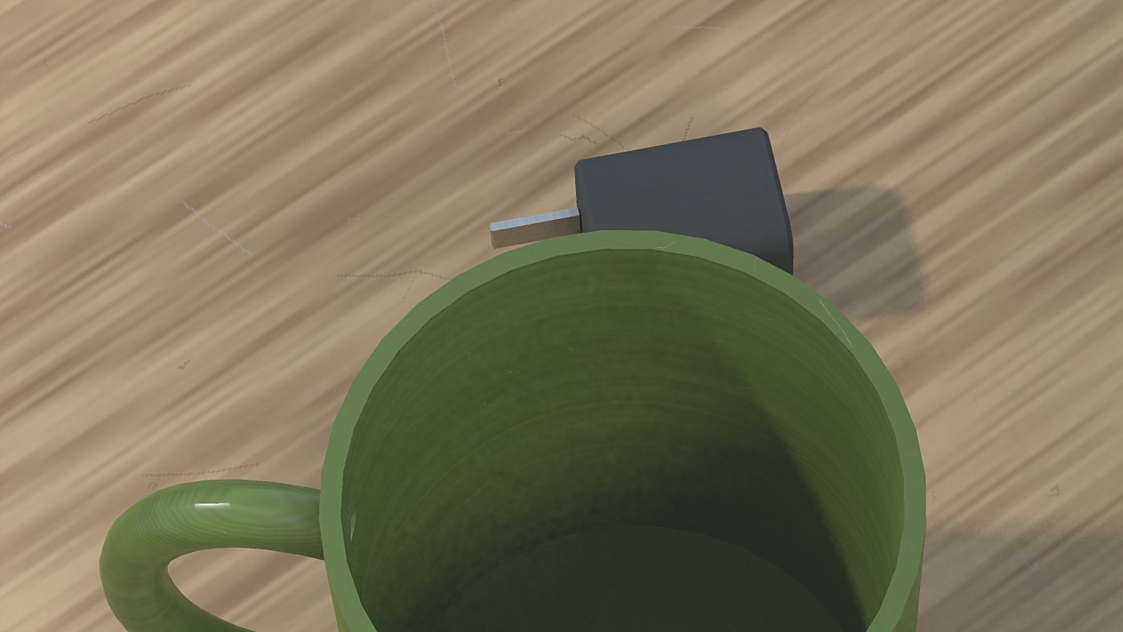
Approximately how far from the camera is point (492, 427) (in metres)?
0.657

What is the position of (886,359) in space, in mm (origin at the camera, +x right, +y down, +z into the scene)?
(54, 7, 720)

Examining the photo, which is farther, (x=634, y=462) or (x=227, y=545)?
(x=634, y=462)

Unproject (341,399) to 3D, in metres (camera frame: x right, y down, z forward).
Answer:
(-0.036, 0.014, 0.720)

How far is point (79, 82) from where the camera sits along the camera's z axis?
2.457ft

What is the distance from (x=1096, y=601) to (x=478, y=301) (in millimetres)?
134

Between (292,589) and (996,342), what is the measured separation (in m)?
0.123

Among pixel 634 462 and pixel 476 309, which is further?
pixel 634 462

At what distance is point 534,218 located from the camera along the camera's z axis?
0.715 metres

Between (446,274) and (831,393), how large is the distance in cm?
11.9

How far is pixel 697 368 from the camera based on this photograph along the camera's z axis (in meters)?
0.649

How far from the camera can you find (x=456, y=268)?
73.0 cm

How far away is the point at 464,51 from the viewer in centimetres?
74.9

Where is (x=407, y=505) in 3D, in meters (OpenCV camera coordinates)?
(-0.023, 0.028, 0.652)

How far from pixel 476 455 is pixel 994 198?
11.8cm

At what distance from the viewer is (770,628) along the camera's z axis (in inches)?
27.33

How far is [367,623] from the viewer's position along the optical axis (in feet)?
1.946

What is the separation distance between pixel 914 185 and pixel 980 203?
0.038 ft

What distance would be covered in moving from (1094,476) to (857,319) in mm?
48

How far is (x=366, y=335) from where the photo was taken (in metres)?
0.725
